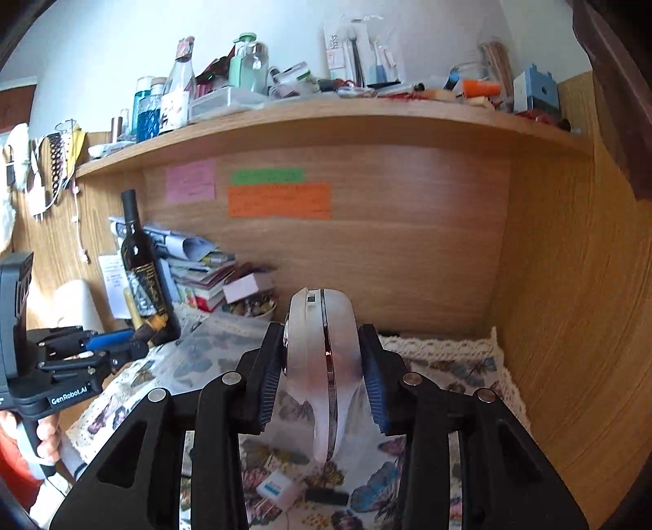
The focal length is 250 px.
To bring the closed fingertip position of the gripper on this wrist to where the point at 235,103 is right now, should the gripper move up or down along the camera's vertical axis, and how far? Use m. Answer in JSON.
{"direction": "up", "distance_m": 0.177}

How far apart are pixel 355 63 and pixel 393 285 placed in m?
0.383

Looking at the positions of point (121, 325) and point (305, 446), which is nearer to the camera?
point (305, 446)

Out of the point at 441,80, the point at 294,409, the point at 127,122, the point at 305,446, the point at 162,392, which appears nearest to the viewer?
the point at 162,392

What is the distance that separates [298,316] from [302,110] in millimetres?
169

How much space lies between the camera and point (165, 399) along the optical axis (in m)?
0.062

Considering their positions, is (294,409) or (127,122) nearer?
(294,409)

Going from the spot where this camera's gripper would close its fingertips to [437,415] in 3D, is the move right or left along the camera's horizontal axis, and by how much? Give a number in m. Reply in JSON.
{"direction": "right", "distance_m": 0.032}

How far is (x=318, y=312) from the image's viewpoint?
0.099 meters

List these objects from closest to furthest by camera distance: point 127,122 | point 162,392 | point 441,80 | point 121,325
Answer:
point 162,392
point 441,80
point 127,122
point 121,325

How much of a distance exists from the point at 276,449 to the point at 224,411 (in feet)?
0.782

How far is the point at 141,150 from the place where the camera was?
0.744ft

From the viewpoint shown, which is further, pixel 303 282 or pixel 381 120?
pixel 303 282

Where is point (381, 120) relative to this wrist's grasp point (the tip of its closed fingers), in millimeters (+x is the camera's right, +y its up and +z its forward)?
(53, 167, 59)

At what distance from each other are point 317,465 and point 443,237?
1.255ft

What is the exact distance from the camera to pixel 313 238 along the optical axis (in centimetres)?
44.9

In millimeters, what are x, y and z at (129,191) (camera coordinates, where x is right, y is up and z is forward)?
(-313, 130, 314)

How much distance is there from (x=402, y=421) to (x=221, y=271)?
0.429 meters

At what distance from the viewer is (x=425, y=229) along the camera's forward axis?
391 millimetres

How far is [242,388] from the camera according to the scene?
7.3 centimetres

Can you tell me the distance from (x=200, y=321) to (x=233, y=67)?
0.455m

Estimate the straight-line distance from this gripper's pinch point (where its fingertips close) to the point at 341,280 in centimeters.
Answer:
33.8

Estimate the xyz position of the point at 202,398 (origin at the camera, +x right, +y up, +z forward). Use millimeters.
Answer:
(-36, -39, 64)

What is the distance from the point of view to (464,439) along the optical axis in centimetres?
5.4

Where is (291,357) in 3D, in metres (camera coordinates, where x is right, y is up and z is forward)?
(-0.011, -0.034, 0.093)

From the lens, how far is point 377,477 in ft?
0.643

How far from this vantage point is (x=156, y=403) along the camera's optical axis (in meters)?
0.059
